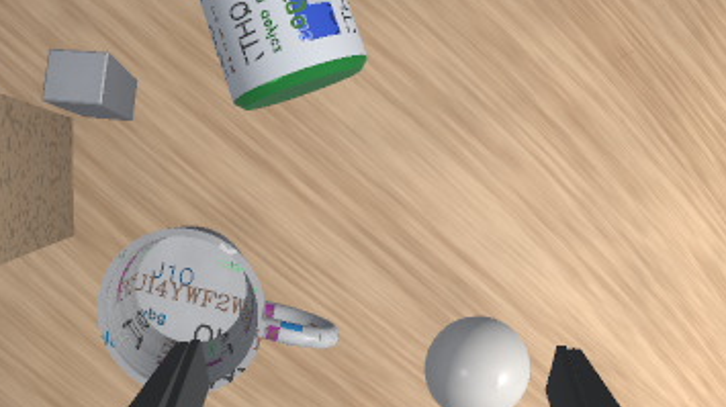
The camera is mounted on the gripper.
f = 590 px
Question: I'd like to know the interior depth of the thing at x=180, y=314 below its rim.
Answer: About 6 centimeters

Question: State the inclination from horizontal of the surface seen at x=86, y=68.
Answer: About 0 deg

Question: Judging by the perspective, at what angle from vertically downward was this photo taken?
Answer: About 12 deg

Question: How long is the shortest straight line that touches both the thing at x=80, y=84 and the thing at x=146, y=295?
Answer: About 6 centimeters

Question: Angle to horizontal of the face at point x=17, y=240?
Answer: About 90 deg

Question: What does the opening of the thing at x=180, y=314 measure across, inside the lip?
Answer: About 7 centimeters

